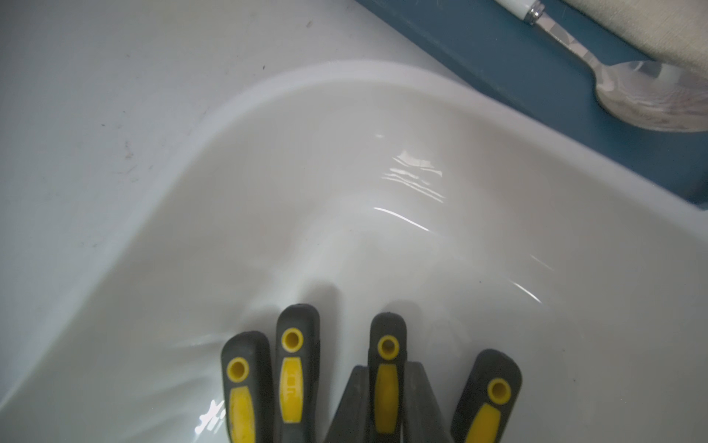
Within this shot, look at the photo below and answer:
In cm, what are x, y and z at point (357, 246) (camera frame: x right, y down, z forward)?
(-0.3, 0.8, 11.0)

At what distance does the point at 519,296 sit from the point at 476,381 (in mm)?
40

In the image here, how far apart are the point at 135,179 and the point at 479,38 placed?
0.604 ft

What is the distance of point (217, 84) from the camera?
0.13 metres

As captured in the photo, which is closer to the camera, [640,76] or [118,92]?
[640,76]

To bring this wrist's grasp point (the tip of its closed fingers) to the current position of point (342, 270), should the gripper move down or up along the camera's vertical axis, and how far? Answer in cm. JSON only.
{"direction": "up", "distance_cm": 3.3}

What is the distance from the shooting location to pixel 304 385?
9.1 cm

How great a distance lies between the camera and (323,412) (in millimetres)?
99

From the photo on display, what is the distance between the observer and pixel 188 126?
0.13m

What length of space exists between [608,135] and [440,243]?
0.09 metres

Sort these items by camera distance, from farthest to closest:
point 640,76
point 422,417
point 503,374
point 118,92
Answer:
point 118,92, point 640,76, point 503,374, point 422,417

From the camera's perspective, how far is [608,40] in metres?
0.12

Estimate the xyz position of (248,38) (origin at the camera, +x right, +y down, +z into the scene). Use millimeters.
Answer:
(-66, -99, 138)

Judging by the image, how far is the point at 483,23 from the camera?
125 mm

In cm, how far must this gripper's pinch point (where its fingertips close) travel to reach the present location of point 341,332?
2.2

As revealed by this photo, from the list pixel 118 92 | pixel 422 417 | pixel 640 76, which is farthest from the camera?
pixel 118 92

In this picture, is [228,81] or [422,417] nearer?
[422,417]

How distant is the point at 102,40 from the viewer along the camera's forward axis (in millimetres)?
141

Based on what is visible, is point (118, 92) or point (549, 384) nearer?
point (549, 384)

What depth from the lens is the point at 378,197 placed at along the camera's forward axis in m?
0.11

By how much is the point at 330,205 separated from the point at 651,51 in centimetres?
16.0

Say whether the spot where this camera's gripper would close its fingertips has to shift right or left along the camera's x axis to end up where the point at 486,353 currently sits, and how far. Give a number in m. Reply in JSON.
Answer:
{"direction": "right", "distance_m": 0.041}

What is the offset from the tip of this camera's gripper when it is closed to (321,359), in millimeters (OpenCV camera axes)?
(-23, 0, 9)

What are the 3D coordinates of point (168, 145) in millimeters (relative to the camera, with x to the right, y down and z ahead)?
(-102, -40, 127)

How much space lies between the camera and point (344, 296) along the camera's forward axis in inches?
4.27

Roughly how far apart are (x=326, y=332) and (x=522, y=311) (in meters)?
0.09

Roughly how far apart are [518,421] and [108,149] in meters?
0.23
